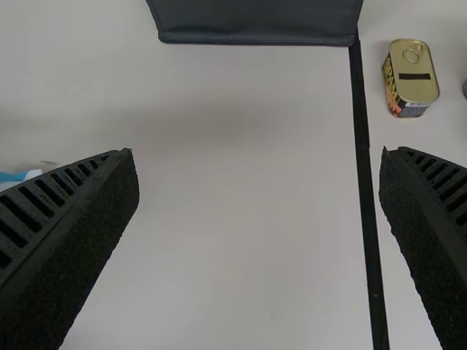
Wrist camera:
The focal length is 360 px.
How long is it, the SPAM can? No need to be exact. Estimated 11 cm.
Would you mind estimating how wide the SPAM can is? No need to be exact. 6 cm wide.
